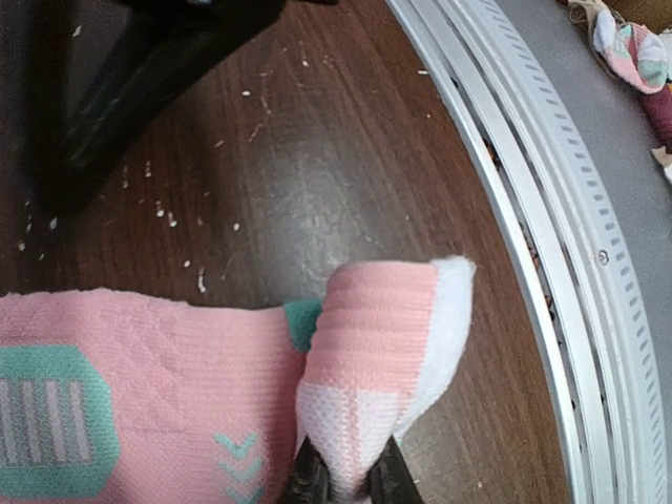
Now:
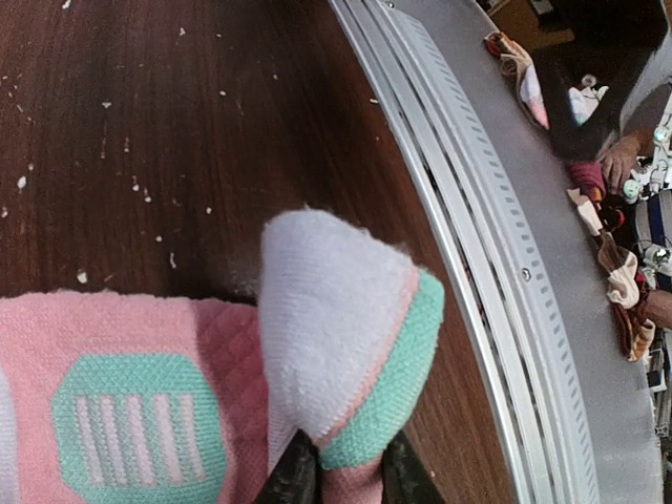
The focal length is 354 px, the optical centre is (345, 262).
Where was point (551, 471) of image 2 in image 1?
[616, 474]
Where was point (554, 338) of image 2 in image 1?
[633, 326]
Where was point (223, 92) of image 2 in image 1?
[246, 92]
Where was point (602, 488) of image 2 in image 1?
[671, 488]
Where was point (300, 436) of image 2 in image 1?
moved
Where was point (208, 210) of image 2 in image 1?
[235, 225]
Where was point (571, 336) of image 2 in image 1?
[652, 321]
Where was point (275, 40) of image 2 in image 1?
[303, 21]
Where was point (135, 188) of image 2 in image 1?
[160, 211]
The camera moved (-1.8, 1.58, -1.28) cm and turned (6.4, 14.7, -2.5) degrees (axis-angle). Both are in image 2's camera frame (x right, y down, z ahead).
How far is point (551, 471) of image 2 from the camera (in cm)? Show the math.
In image 1: (616, 474)
Lens distortion: too large to triangulate
Depth ≈ 18.6 cm
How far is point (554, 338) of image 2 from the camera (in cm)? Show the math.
In image 1: (633, 326)
Lens distortion: too large to triangulate
Depth ≈ 23.5 cm
